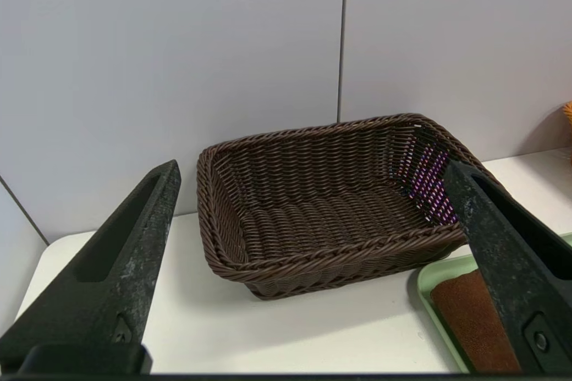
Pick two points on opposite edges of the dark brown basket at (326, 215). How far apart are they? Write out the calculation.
Real span ≈ 18.8 cm
Edge pixels: (331, 125), (360, 280)
Span in pixels = sqrt((360 - 331)^2 + (280 - 125)^2) = 158 px
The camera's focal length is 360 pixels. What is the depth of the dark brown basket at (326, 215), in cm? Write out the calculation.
Distance from the camera = focal length * real span / span in pixels = 360 * 18.8 / 158 = 42.8 cm
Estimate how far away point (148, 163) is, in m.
0.44
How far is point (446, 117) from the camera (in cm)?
48.3
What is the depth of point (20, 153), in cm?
39.7
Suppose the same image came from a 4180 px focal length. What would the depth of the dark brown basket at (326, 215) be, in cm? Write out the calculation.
Distance from the camera = focal length * real span / span in pixels = 4180 * 18.8 / 158 = 497.4 cm
